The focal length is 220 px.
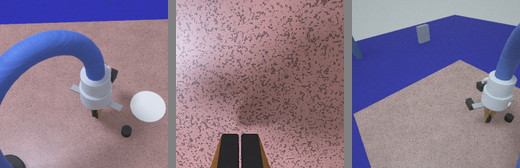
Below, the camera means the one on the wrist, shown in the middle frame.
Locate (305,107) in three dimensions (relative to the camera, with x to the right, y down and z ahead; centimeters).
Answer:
(2.6, 1.4, 13.0)

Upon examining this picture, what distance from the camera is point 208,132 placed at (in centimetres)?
13.1

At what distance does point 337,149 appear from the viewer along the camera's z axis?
0.14 metres

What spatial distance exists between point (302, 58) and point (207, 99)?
5.7 cm

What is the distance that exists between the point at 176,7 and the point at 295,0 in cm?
5.9

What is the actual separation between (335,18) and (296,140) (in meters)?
0.07

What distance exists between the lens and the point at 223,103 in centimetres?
12.5

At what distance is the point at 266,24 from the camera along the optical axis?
0.11 meters

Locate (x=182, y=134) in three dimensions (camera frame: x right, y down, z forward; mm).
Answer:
(-47, 31, 130)

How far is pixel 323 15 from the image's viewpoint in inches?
4.49

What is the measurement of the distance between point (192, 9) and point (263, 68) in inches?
1.88

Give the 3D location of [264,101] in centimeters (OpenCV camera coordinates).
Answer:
(0.2, 1.0, 12.7)

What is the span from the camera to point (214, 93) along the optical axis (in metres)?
0.12

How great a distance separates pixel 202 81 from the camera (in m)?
0.12

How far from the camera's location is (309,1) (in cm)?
11.1

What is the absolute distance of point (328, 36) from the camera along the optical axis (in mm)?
118

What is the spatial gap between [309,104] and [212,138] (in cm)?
6.1
